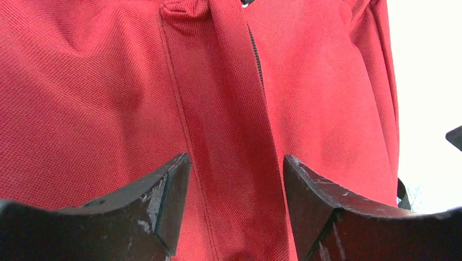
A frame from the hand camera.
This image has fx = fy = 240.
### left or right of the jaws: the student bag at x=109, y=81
left

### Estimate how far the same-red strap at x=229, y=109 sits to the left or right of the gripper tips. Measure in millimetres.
4 to the left

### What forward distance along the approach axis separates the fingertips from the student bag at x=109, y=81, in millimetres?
31

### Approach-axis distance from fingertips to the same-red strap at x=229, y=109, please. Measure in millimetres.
32

